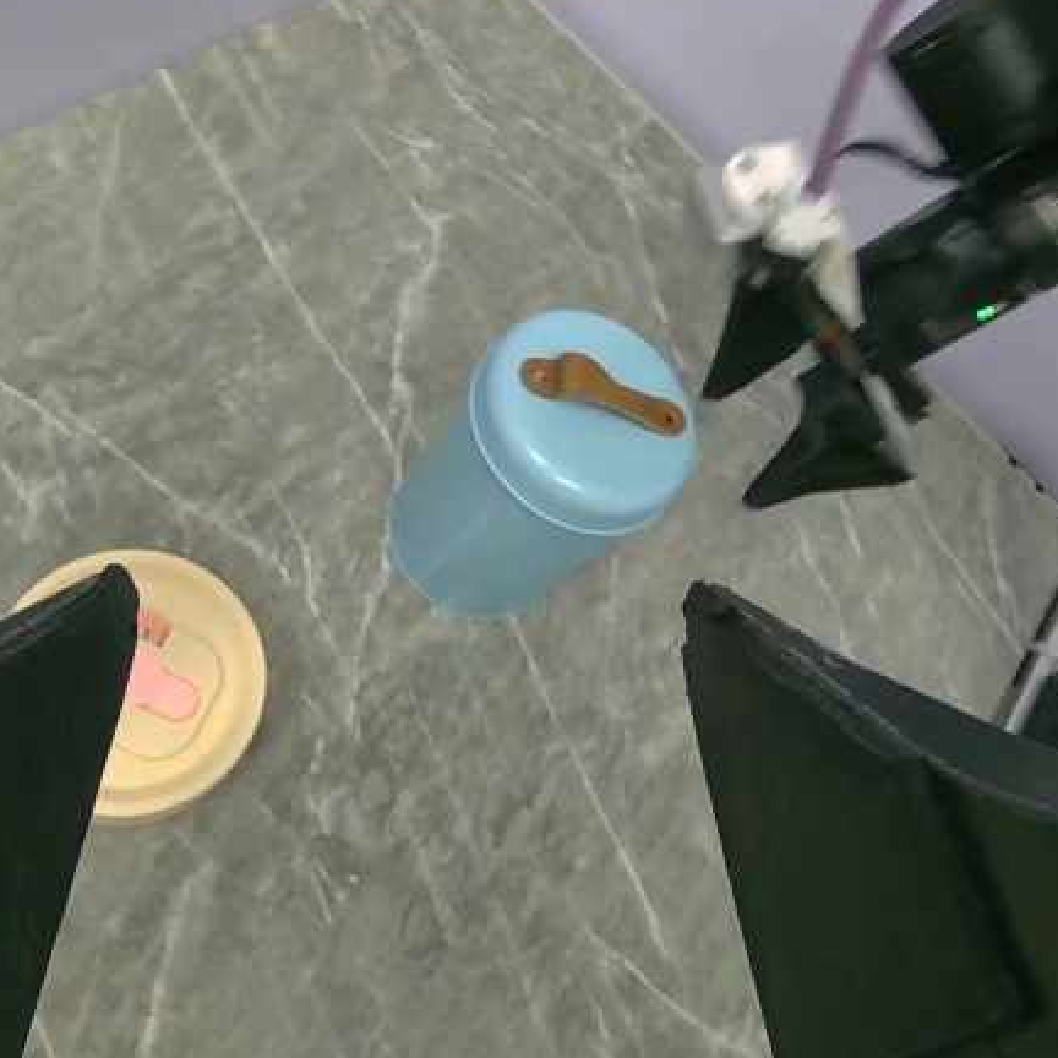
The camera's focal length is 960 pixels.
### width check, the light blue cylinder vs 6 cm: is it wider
Yes.

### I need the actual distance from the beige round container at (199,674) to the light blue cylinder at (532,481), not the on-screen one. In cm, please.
Around 16.8 cm.

